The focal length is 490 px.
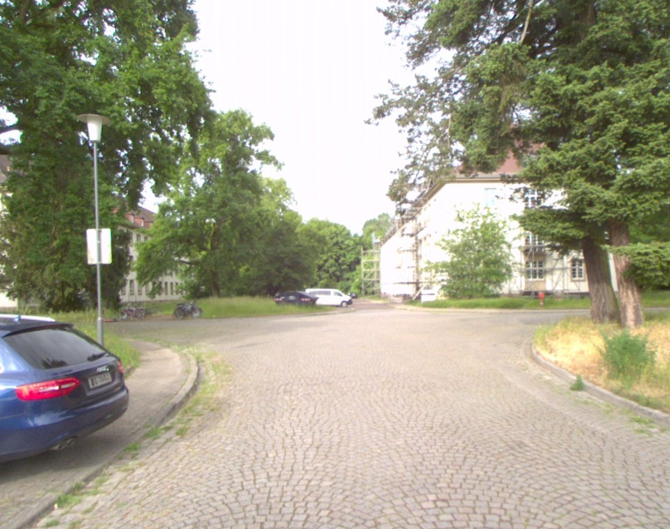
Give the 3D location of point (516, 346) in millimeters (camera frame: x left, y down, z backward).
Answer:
(-5454, 2450, -14351)

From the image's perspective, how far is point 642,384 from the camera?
6.97 m

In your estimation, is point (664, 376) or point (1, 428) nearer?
point (1, 428)

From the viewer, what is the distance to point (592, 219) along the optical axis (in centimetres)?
1140

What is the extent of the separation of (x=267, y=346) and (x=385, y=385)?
7.38 meters

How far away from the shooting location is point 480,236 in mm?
39574

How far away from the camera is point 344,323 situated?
79.7 feet

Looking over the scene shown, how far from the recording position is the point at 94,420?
4.76m

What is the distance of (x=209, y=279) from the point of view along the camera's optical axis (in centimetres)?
6610

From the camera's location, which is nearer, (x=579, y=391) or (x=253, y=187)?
(x=579, y=391)

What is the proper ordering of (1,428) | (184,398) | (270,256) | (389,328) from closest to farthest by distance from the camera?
(1,428)
(184,398)
(389,328)
(270,256)

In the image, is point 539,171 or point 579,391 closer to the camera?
point 579,391

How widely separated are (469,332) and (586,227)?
7.25 meters

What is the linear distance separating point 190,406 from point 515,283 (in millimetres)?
43521

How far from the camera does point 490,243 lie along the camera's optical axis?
39734mm

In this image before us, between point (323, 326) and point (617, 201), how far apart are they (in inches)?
586

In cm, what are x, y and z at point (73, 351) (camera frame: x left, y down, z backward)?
(270, 91, -519)

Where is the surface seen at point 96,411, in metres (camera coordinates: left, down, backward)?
(2.35, 1.46, -4.92)

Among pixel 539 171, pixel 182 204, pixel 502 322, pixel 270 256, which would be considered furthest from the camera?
pixel 270 256

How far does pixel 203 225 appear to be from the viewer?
51738 mm

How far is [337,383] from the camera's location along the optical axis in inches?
353

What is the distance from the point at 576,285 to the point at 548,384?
139 feet

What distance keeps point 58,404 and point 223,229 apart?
157ft
